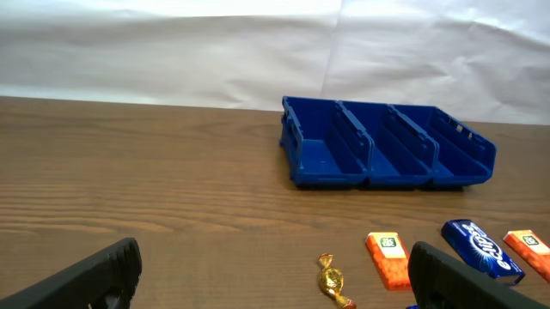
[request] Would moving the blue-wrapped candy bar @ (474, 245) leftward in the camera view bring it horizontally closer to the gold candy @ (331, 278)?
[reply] yes
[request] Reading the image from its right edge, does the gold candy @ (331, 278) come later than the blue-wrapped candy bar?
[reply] yes
